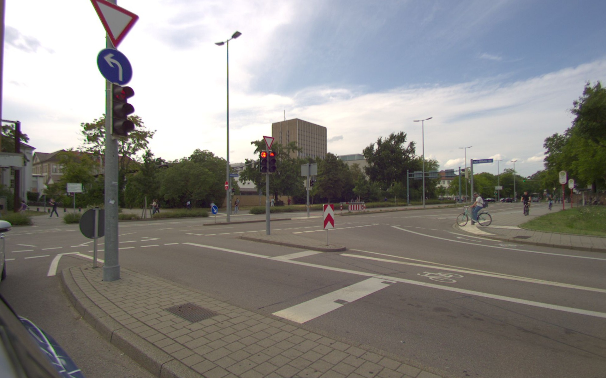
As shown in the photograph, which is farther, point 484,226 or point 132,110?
point 484,226

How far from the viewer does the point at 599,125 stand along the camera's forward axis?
2233cm

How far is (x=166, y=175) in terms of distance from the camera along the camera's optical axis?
39.0 meters

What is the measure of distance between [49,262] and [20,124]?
42601 mm

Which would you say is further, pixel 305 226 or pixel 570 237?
pixel 305 226

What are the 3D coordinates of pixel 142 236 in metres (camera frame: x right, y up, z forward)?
(-6.69, -2.01, 13.53)

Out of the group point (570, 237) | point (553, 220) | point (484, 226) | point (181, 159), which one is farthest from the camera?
point (181, 159)

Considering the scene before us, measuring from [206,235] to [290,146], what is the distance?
43.0m

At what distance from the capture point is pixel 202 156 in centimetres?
4159

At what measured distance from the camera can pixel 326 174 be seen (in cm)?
7024

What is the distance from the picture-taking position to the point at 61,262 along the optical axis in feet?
24.6

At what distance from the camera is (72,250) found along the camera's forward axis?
9.45 meters

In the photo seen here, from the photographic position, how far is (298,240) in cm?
1082

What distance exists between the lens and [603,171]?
46.3 m

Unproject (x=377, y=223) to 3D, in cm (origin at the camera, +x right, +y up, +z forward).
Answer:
(466, -206, 1855)

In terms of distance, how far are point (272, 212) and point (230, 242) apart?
95.9 ft

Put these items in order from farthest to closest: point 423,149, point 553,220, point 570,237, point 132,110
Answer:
point 423,149, point 553,220, point 570,237, point 132,110

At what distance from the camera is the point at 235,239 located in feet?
38.2

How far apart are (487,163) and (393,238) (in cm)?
818

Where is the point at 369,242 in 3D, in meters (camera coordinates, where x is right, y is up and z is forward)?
(2.58, -1.92, 11.46)

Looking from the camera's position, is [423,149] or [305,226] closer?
[305,226]

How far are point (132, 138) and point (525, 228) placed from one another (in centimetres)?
5570

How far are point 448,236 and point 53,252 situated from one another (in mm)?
14299
